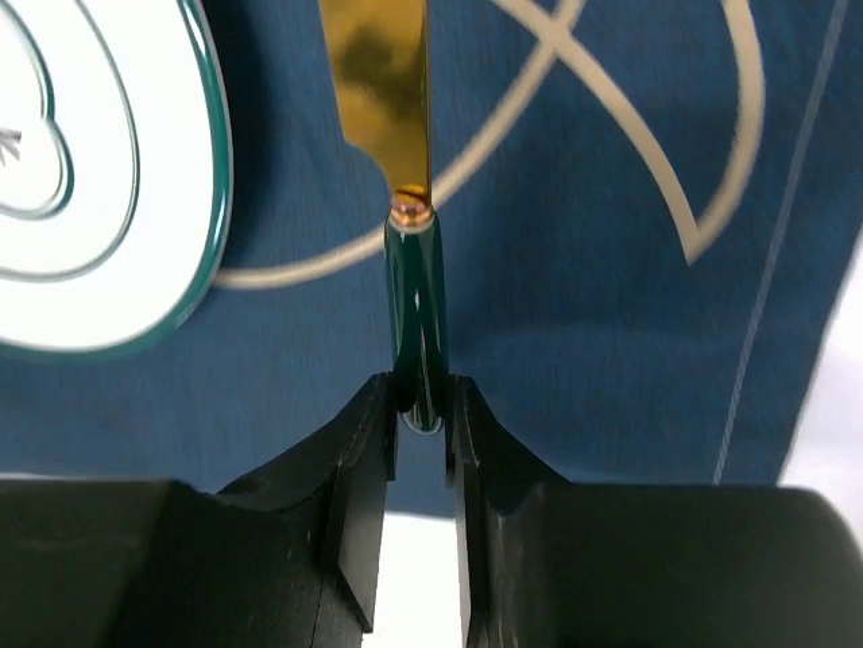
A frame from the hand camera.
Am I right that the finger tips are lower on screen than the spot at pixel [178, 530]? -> Nope.
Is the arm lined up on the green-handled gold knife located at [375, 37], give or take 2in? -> Nope.
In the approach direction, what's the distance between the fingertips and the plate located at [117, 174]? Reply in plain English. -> In the gripper's forward direction, the gap from the tips to the plate located at [117, 174] measures 4.9cm.
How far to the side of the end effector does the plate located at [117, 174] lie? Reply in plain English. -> Measured sideways from the fingers, the position of the plate located at [117, 174] is 9.0cm left.
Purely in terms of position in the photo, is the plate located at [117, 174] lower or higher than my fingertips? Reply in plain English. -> In the photo, the plate located at [117, 174] appears higher than the fingertips.
